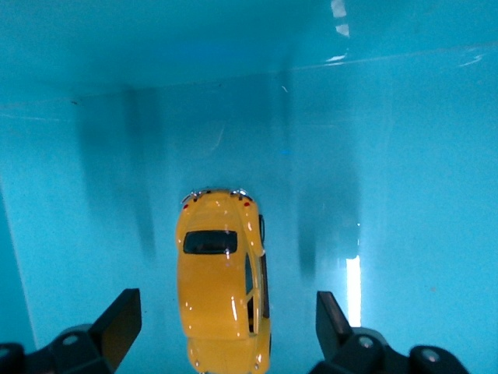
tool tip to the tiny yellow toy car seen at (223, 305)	22 millimetres
